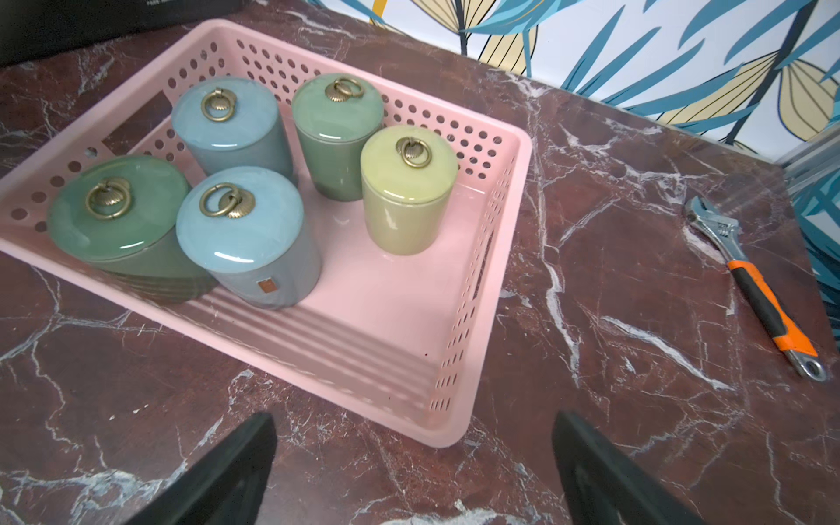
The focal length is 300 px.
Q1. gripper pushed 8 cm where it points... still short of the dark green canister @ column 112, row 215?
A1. yes

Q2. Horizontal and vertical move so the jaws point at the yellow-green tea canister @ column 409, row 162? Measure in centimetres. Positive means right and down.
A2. (-0.4, -4.9)

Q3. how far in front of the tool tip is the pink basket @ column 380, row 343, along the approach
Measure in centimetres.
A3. 13.9

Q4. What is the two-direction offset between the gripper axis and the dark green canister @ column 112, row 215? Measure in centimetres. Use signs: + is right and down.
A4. (-18.8, -2.8)

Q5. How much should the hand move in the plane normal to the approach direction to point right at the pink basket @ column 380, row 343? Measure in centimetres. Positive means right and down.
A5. (-3.0, 9.1)

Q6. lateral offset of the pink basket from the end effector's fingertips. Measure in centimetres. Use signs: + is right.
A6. -3.0

